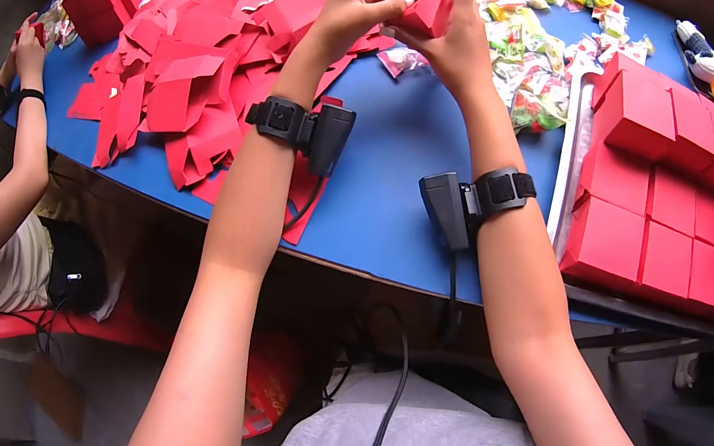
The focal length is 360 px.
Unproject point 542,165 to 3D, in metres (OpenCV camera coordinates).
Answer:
(0.205, -0.060, 0.358)

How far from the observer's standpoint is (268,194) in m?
0.323

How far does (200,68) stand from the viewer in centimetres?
37.9

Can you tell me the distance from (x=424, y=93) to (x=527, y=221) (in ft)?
0.699

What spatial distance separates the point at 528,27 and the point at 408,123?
25.0cm

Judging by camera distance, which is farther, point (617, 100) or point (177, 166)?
point (177, 166)

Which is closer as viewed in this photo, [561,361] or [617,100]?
[561,361]

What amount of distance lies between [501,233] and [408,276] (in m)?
0.096

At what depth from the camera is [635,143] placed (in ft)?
0.858

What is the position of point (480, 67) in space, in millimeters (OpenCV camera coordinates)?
(112, -141, 292)

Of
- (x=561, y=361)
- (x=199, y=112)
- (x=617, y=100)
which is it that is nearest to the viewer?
(x=561, y=361)

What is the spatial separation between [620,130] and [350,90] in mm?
304

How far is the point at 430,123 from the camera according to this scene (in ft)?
1.263

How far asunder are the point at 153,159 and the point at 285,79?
22.7 centimetres

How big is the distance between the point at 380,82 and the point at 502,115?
0.561 feet

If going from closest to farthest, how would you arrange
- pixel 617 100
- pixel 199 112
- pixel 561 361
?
pixel 561 361, pixel 617 100, pixel 199 112

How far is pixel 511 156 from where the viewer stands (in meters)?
0.283

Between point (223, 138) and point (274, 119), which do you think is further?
point (223, 138)

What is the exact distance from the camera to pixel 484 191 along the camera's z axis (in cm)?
29.0

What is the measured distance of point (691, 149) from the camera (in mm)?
237

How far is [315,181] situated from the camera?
34.9 cm

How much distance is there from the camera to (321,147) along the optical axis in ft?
1.068

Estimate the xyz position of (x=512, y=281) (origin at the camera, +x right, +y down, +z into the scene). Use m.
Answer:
(0.123, 0.050, 0.268)
